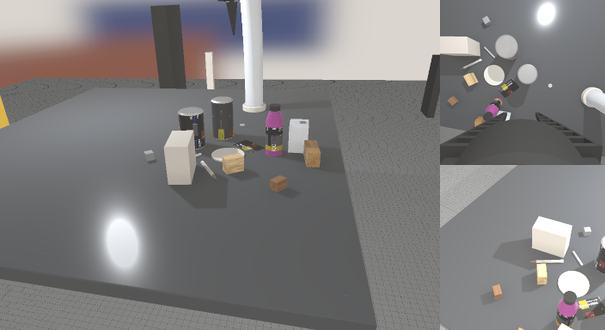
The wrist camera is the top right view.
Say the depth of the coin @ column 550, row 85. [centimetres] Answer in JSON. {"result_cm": 44.9}
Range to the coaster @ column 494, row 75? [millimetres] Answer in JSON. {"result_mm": 443}
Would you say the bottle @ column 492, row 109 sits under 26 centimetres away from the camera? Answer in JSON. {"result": false}
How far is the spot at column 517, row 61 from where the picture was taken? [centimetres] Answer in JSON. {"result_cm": 43.5}
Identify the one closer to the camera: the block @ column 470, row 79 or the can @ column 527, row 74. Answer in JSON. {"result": "can"}
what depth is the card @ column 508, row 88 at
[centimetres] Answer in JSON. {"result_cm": 45.6}
